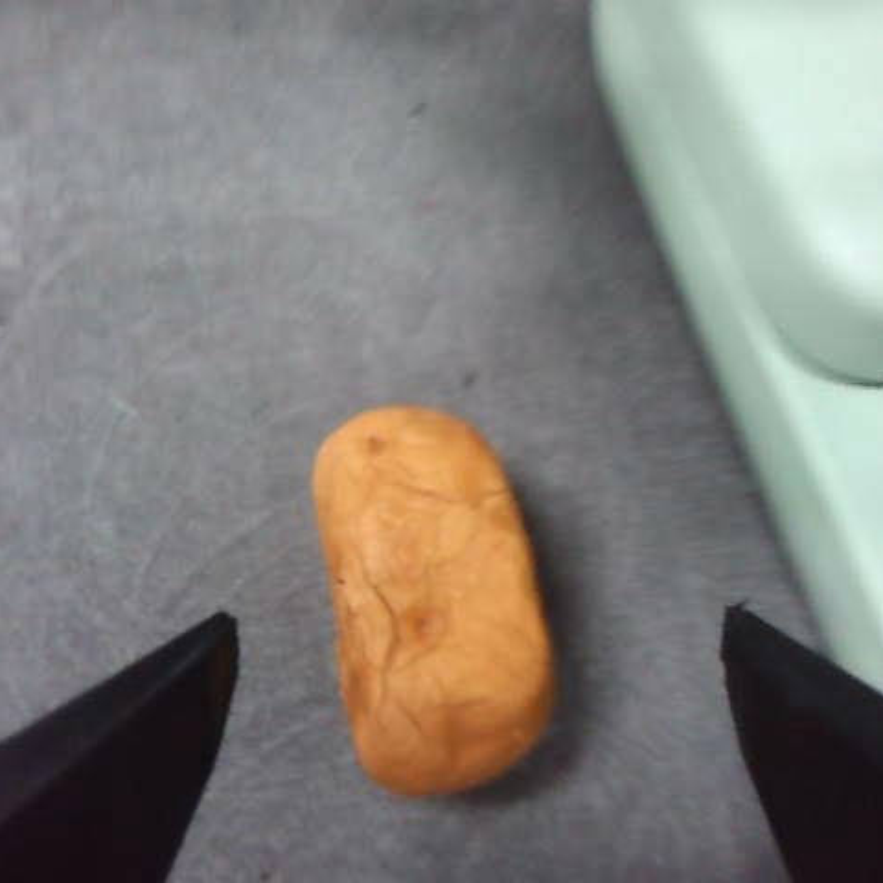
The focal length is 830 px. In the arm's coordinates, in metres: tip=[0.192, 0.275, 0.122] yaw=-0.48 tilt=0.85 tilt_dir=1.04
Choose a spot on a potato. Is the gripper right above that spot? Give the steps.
Potato: pixel (433, 596)
Going straight down, the gripper lands at: (463, 705)
Error right in the picture: about -0.007 m
Error up in the picture: about 0.022 m
Picture right, in the arm's axes = (cos(yaw), sin(yaw)) = (cos(-0.48), sin(-0.48)) = (0.887, -0.462)
Picture up, in the arm's axes = (-sin(yaw), cos(yaw)) = (0.462, 0.887)
Move = error right * picture right + error up * picture up = -0.007 * (0.887, -0.462) + 0.022 * (0.462, 0.887) = (0.004, 0.023) m
Target = tip + move = (0.192, 0.275) + (0.004, 0.023) = (0.196, 0.298) m
Distance to move = sqrt(0.004^2 + 0.023^2) = 0.023 m
Lined up (within 0.02 m)? 0.023 >= 0.02, so no
